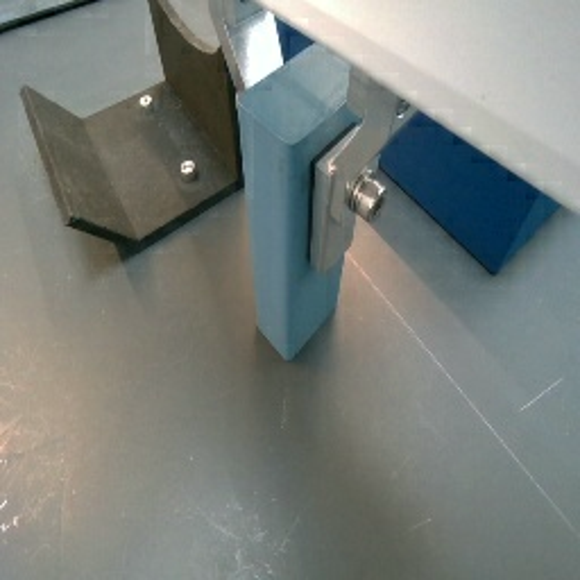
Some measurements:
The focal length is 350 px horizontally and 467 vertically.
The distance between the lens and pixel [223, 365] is 7.1 inches.
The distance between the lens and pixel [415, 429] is 6.4 inches.
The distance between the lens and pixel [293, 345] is 7.0 inches.
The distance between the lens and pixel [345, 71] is 4.8 inches.
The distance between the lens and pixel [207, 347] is 7.3 inches.
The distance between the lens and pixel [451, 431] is 6.4 inches.
